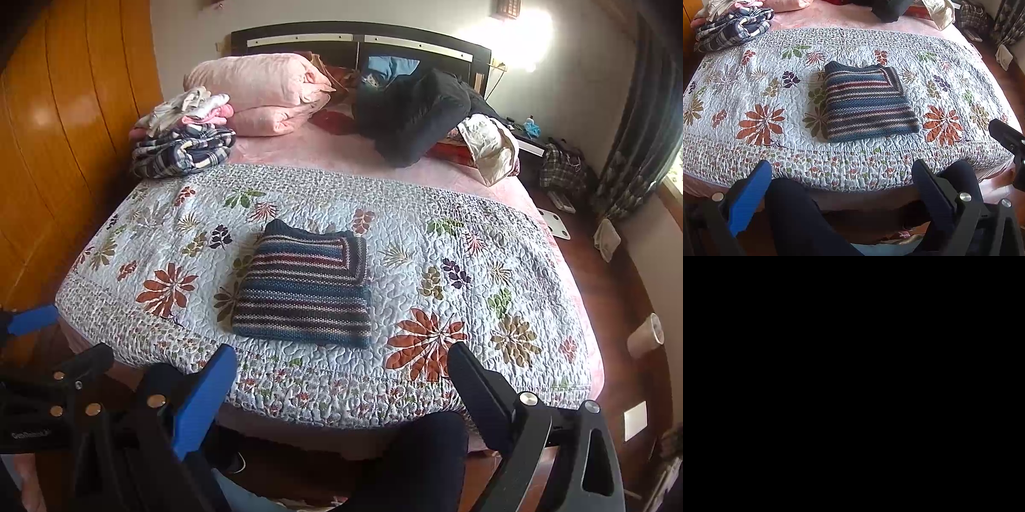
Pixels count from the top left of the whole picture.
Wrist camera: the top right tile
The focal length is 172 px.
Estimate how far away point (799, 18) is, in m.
0.876
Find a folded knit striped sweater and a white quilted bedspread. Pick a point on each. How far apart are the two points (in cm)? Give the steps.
Folded knit striped sweater: pixel (867, 102), depth ≈ 48.7 cm
White quilted bedspread: pixel (751, 88), depth ≈ 58.6 cm
Gap in the image plane ≈ 42.1 cm
Depth gap = 58.6 - 48.7 = 9.9 cm
Straight-line distance = sqrt(gap in the image plane^2 + depth gap^2) = sqrt(42.1^2 + 9.9^2) = 43.2 cm
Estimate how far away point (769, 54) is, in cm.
68.9
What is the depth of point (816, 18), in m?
0.875
